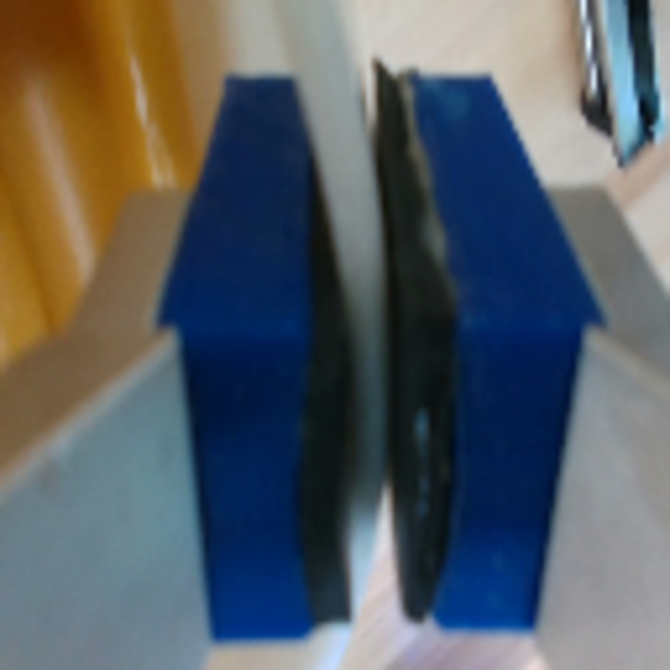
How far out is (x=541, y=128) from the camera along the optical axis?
1.267 feet

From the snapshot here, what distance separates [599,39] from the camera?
0.362m

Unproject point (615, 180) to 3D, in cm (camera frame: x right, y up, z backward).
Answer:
(17.9, 7.3, -41.7)

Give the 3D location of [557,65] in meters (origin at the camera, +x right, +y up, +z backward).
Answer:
(0.127, 0.115, -0.374)

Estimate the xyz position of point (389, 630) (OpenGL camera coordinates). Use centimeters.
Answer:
(4.3, -17.9, -52.1)

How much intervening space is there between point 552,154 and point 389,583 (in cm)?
26.3

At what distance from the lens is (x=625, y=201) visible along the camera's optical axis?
427 millimetres

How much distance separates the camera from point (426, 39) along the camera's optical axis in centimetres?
34.4

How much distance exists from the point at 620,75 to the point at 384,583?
30.9cm

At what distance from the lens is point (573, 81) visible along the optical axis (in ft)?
1.249

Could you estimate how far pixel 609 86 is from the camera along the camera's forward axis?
349mm

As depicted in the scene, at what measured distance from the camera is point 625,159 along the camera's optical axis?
14.41 inches

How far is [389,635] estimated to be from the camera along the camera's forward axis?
523 millimetres

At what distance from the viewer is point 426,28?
34.2 centimetres
